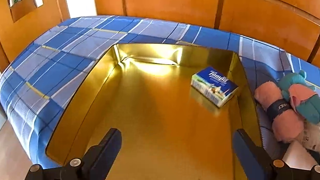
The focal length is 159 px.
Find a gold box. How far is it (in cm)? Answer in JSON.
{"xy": [151, 124], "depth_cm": 24.3}
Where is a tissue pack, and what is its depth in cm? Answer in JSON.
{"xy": [214, 86], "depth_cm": 26.2}
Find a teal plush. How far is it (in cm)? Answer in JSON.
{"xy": [306, 103], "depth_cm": 19.0}
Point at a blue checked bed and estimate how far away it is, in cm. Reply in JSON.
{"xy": [56, 65], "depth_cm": 34.7}
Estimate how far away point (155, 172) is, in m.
0.189
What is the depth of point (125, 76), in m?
0.320
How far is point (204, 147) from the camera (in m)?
0.218
